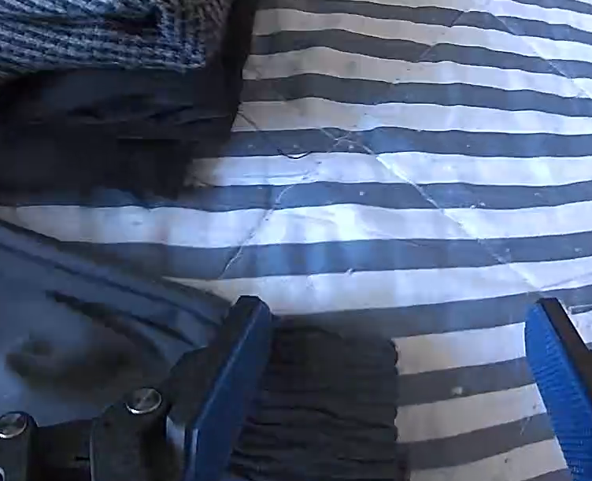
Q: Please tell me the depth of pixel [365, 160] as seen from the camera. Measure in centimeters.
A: I'd estimate 14.2cm.
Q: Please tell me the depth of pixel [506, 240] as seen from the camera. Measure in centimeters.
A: I'd estimate 13.8cm.
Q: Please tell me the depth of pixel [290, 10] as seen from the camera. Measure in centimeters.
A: I'd estimate 15.6cm.
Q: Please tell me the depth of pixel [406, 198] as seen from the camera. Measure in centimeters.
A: I'd estimate 13.9cm.
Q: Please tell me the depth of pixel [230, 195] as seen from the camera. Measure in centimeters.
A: I'd estimate 13.4cm.
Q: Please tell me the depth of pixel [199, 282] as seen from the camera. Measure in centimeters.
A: I'd estimate 12.7cm.
